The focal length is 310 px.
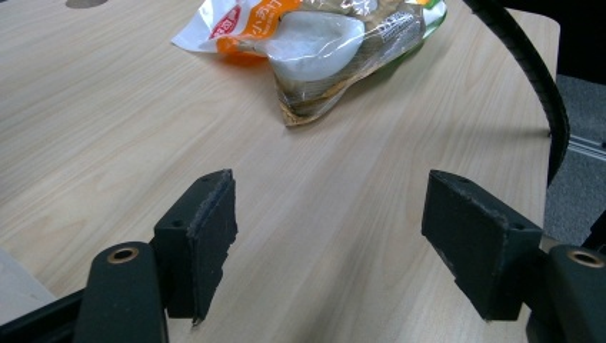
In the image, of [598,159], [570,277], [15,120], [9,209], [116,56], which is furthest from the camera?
[598,159]

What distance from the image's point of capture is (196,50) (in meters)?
0.30

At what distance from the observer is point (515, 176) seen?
0.677 ft

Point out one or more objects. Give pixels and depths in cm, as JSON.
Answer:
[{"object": "orange-and-white bag", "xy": [300, 36], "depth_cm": 24.7}]

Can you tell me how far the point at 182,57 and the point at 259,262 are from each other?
225 millimetres

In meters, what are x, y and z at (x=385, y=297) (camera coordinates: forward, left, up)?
(0.156, -0.041, -0.064)

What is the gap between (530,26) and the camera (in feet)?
1.13

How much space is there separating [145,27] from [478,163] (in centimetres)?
35.2

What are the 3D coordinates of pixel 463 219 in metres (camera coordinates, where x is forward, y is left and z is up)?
(0.084, -0.044, -0.013)

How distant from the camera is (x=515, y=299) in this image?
0.239 feet

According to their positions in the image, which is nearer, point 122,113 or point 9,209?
point 9,209

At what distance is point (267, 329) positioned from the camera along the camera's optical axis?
0.15m

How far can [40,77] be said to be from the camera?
276mm

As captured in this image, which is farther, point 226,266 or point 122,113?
point 122,113

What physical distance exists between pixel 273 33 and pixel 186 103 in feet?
0.32

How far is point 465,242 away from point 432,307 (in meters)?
0.09

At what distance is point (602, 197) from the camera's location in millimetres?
915

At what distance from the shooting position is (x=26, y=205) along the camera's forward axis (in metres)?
0.19
